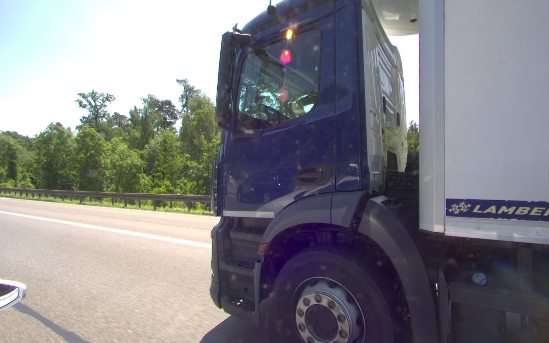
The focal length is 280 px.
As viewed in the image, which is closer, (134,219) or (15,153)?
(134,219)

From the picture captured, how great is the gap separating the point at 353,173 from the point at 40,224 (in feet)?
37.4

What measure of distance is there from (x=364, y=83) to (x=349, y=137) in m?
0.36

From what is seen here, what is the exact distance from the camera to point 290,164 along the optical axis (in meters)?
2.25

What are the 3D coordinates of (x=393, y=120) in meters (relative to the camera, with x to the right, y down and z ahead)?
(0.87, -0.40, 2.05)

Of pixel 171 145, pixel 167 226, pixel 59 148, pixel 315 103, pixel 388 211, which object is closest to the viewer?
pixel 315 103

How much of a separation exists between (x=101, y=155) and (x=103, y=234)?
3867 centimetres

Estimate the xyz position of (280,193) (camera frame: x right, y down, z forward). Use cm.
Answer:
(4, 13, 230)

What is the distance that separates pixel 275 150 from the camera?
2327mm

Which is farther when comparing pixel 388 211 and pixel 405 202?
pixel 388 211

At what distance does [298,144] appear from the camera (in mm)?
2206

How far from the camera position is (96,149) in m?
40.4

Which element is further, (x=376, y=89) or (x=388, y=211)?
(x=388, y=211)

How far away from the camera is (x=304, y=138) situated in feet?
7.18

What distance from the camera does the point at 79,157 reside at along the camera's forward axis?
40255mm

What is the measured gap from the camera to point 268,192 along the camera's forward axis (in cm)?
236

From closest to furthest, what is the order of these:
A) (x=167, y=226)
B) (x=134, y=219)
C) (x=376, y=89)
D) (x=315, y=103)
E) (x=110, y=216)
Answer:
1. (x=376, y=89)
2. (x=315, y=103)
3. (x=167, y=226)
4. (x=134, y=219)
5. (x=110, y=216)

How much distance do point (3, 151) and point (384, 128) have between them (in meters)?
93.5

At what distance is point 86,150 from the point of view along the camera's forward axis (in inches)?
1541

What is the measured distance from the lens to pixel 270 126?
2.41 meters

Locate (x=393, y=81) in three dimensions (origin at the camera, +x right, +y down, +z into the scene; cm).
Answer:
(94, -72, 221)

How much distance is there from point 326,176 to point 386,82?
0.78m

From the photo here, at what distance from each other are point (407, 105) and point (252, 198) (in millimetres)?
2068
